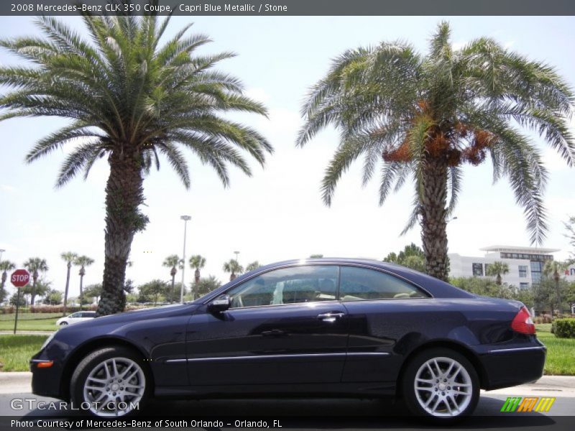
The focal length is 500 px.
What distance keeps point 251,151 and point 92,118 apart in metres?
4.47

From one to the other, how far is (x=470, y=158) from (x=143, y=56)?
8.42 m

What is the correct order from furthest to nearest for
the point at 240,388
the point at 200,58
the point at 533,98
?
the point at 200,58, the point at 533,98, the point at 240,388

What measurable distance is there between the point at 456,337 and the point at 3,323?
4290cm

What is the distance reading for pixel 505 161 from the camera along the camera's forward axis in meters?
12.6

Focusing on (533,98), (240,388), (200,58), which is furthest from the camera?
(200,58)

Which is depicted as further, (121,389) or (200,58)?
(200,58)

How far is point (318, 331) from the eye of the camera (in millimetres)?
4402

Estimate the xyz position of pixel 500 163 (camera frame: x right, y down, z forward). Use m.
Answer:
(5.87, -1.43, 13.72)

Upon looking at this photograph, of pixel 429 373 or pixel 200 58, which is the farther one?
pixel 200 58

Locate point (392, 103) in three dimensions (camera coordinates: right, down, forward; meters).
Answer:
(2.60, -2.80, 12.41)

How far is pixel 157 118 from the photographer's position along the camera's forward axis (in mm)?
13617

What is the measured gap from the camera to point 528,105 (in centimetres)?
1192

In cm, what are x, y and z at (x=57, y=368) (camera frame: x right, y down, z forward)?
(-203, 136, 441)

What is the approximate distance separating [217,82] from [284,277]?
10680mm

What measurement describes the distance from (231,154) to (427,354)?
38.3 feet

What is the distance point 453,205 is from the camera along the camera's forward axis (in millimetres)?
16266

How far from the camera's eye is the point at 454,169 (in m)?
15.3

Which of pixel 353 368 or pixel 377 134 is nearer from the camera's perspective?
pixel 353 368

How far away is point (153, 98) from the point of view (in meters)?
12.1

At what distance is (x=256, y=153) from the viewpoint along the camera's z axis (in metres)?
14.9

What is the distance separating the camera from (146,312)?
4.68m

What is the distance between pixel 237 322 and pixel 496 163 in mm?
11596
